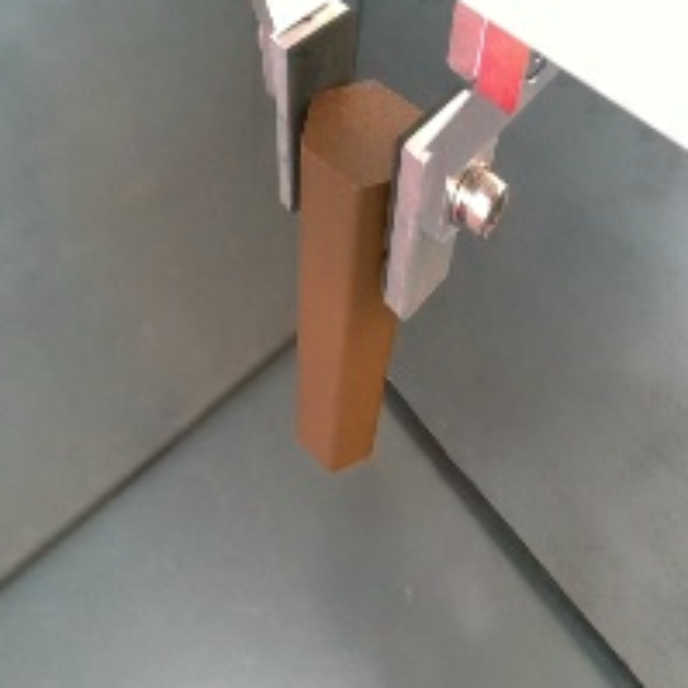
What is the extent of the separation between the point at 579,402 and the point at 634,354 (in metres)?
0.03

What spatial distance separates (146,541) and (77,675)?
0.06 meters

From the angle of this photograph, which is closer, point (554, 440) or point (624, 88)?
point (624, 88)

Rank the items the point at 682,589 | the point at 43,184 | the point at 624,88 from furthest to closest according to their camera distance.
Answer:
1. the point at 43,184
2. the point at 682,589
3. the point at 624,88

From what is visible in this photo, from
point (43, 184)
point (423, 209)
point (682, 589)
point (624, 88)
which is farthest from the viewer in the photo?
point (43, 184)

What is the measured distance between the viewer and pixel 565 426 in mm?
267

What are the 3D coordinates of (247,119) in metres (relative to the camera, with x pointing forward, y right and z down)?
(0.316, -0.057, -0.099)

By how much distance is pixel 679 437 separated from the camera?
243 millimetres

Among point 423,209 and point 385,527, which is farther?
point 385,527

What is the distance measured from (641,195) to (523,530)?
0.13m

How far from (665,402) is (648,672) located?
9.0 centimetres

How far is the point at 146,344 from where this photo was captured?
11.65 inches

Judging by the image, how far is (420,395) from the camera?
30.9 cm

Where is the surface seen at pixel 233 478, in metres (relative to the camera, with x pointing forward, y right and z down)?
(0.303, -0.062, 0.057)

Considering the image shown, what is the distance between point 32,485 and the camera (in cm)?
27.2

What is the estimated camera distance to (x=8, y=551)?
0.27 metres

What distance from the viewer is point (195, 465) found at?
307 mm

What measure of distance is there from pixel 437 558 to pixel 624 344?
120 millimetres

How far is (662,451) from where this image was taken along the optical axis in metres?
0.24

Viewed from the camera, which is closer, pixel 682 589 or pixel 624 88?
pixel 624 88

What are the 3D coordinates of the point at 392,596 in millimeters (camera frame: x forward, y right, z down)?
(274, 24, 96)

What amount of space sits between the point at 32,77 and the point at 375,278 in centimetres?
21.9

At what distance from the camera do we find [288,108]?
0.447 feet
